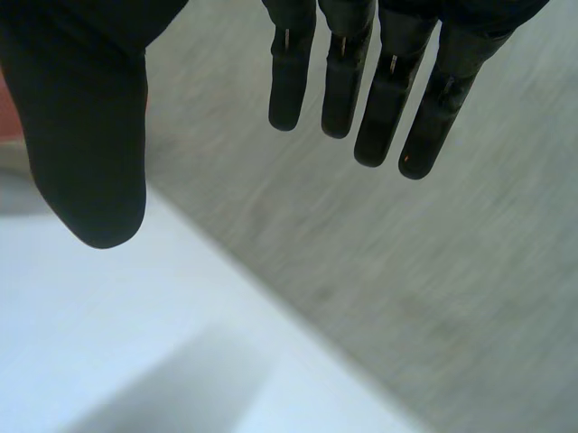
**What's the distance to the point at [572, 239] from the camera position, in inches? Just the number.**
20.2

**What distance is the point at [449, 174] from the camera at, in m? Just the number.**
0.559

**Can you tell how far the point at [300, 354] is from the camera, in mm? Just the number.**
550

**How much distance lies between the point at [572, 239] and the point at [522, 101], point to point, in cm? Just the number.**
21.4

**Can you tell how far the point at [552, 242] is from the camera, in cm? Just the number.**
52.0

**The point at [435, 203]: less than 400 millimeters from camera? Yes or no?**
no

